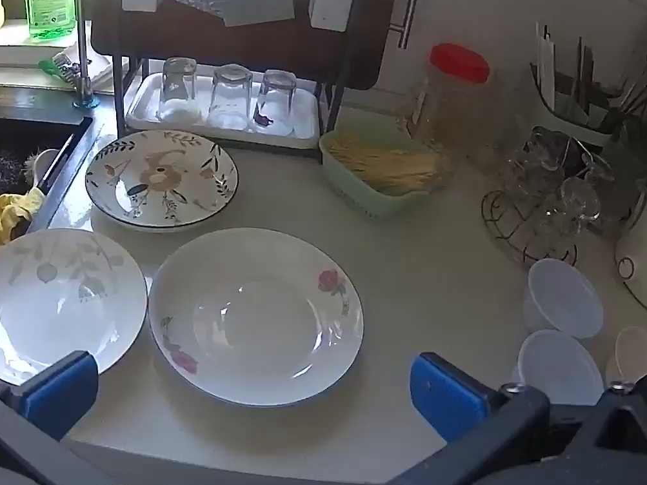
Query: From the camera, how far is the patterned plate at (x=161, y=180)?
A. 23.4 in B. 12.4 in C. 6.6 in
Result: A
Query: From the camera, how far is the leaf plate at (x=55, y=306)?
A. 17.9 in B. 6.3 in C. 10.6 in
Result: A
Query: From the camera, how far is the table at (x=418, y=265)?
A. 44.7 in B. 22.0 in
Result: B
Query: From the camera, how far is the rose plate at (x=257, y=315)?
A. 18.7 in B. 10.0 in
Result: A
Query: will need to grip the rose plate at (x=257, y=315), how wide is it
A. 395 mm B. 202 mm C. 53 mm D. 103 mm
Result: B
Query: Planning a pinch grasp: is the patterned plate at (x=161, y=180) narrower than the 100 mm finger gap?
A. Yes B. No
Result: B
